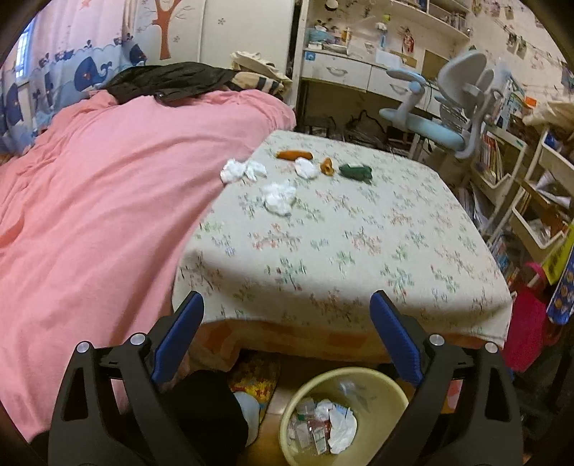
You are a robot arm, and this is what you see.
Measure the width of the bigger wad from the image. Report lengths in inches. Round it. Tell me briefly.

Around 2 inches, I'd say.

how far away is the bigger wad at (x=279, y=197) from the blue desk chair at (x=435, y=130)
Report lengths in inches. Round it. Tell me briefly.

Somewhere around 30 inches.

